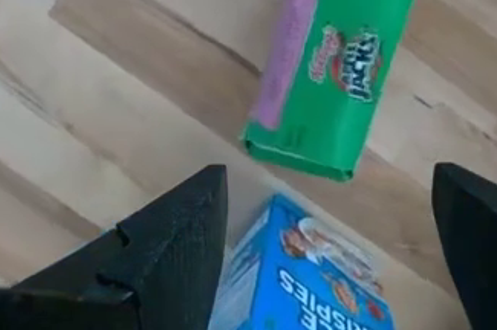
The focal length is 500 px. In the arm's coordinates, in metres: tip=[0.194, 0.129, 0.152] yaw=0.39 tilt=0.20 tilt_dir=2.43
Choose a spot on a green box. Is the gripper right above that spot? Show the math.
Green box: pixel (335, 52)
Spot straight below the gripper: (336, 136)
Offset right in the picture ≈ -0.001 m
Offset up in the picture ≈ 0.025 m
Picture right, in the arm's axes = (cos(yaw), sin(yaw)) = (cos(0.39), sin(0.39)) = (0.925, 0.380)
Picture up, in the arm's axes = (-sin(yaw), cos(yaw)) = (-0.380, 0.925)
Move = offset right × picture right + offset up × picture up = -0.001 × (0.925, 0.380) + 0.025 × (-0.380, 0.925) = (-0.010, 0.023) m
Target = tip + move = (0.194, 0.129) + (-0.010, 0.023) = (0.184, 0.152) m
Distance to move = √((-0.010)² + 0.023²) = 0.025 m
Lined up (within 0.02 m)? 0.025 ≥ 0.02, so no
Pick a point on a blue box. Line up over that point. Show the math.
Blue box: pixel (303, 304)
Spot straight below the gripper: (336, 136)
Offset right in the picture ≈ -0.012 m
Offset up in the picture ≈ -0.078 m
Picture right, in the arm's axes = (cos(yaw), sin(yaw)) = (cos(0.39), sin(0.39)) = (0.925, 0.380)
Picture up, in the arm's axes = (-sin(yaw), cos(yaw)) = (-0.380, 0.925)
Move = offset right × picture right + offset up × picture up = -0.012 × (0.925, 0.380) + (-0.078) × (-0.380, 0.925) = (0.019, -0.077) m
Target = tip + move = (0.194, 0.129) + (0.019, -0.077) = (0.213, 0.052) m
Distance to move = √(0.019² + (-0.077)²) = 0.079 m
Already lined up (within 0.02 m)? 0.079 ≥ 0.02, so no
